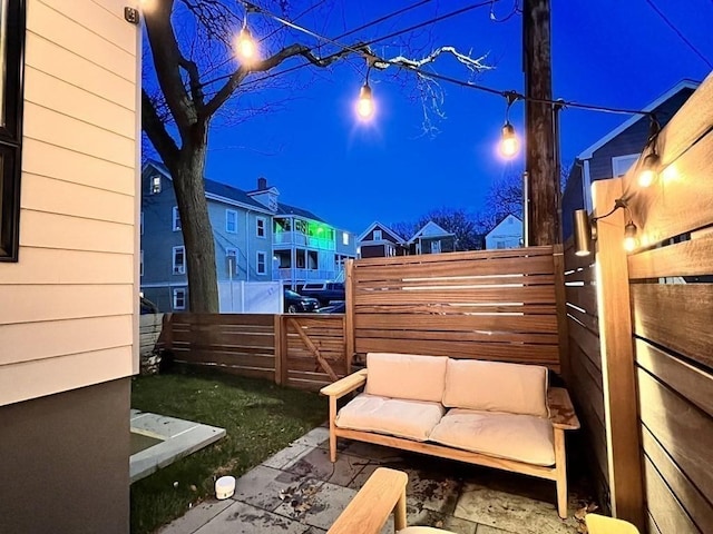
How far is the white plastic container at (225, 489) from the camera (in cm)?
238.5
